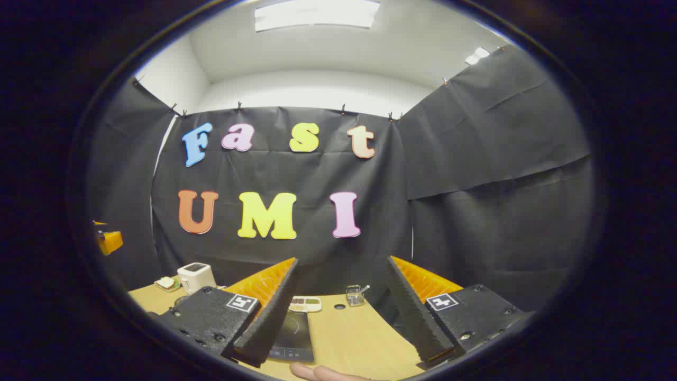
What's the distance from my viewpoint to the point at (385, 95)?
It's about 1.97 meters away.
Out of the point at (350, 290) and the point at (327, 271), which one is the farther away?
The point at (327, 271) is the more distant one.
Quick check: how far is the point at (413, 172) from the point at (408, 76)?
Roughly 2.47 meters.
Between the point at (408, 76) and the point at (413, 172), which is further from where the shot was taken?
the point at (408, 76)
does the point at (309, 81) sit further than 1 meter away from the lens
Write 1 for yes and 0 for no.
1
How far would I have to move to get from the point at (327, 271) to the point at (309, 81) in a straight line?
Close to 2.50 meters.
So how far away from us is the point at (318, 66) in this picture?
Looks like 1.97 meters.
